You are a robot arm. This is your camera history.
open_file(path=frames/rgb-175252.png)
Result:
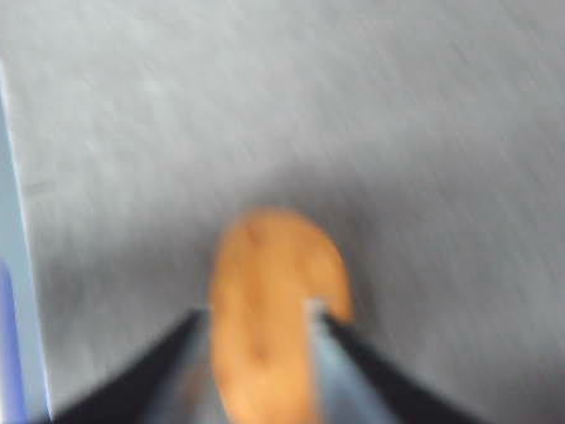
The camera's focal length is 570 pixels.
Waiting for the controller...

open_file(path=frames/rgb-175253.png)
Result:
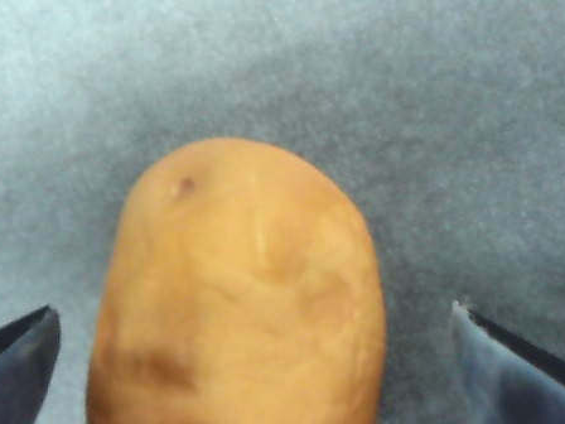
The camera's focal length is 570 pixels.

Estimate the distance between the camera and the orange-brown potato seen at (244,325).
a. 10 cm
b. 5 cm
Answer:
a. 10 cm
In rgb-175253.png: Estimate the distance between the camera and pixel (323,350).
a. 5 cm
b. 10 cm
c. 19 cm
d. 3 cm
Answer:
b. 10 cm
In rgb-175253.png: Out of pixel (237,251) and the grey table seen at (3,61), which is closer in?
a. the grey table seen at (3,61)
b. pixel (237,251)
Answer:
b. pixel (237,251)
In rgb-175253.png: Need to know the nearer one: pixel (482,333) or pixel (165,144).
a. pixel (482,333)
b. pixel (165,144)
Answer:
a. pixel (482,333)
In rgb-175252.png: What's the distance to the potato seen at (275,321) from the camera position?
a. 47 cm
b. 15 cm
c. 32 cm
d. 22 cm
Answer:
d. 22 cm
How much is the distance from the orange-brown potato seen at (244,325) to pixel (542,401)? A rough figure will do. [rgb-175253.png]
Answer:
5 cm
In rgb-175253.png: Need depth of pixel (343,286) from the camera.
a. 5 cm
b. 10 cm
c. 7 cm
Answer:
b. 10 cm
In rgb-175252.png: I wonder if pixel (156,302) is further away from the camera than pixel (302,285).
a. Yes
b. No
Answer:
a. Yes
